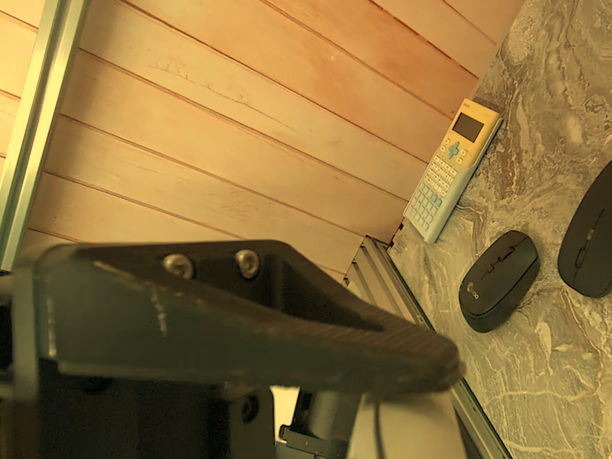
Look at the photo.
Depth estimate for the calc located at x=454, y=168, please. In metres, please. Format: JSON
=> {"estimate_m": 0.504}
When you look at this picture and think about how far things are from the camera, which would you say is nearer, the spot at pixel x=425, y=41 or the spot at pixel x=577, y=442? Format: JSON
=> {"estimate": "spot at pixel x=577, y=442"}
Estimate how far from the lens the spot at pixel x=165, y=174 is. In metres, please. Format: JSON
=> {"estimate_m": 0.625}
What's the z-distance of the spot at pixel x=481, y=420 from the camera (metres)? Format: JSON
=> {"estimate_m": 0.384}
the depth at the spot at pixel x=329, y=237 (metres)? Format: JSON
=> {"estimate_m": 0.684}
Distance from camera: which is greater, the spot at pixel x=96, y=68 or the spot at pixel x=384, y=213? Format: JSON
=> {"estimate": "spot at pixel x=384, y=213"}
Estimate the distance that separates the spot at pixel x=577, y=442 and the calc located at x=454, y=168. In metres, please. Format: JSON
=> {"estimate_m": 0.308}
